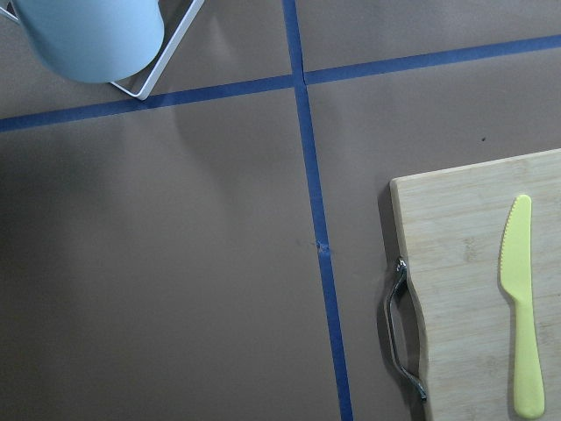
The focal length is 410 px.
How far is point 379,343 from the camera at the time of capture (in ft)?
1.068

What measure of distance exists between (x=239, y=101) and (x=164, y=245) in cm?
12.7

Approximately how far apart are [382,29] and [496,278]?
0.208 m

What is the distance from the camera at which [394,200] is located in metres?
0.308

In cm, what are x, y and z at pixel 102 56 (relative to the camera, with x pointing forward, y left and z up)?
(21.0, 9.2, 8.1)

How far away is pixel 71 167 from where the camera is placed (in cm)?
31.7

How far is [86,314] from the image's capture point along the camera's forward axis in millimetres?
322

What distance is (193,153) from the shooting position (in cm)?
31.7

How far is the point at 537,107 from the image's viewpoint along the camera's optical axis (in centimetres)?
31.5

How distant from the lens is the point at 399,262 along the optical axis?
31.3 centimetres

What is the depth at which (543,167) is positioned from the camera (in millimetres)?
303

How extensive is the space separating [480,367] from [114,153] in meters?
0.325

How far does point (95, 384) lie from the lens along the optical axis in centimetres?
32.4

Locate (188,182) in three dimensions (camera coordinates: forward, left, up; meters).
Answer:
(0.318, 0.072, 0.023)

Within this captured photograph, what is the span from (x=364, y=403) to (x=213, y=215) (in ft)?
0.635

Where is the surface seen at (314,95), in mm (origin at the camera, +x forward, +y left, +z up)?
(314, -26, 91)

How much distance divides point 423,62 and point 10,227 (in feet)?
1.134

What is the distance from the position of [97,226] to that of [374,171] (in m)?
0.221
